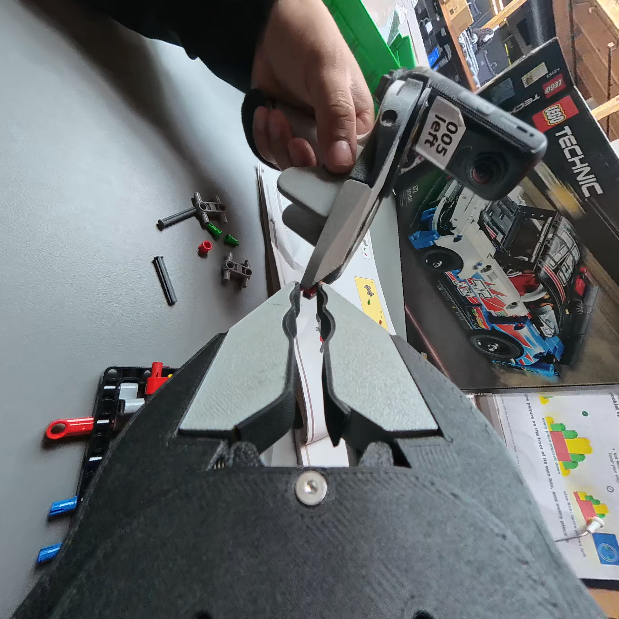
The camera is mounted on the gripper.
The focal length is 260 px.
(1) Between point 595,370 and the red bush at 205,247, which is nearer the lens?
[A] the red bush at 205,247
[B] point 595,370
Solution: A
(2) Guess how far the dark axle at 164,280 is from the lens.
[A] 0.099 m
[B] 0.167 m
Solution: B
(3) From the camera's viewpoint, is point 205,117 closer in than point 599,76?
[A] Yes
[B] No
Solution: A
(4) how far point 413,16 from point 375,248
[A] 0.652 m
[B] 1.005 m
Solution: B
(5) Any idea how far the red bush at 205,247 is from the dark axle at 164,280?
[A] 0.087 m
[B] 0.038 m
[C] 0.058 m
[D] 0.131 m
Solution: B
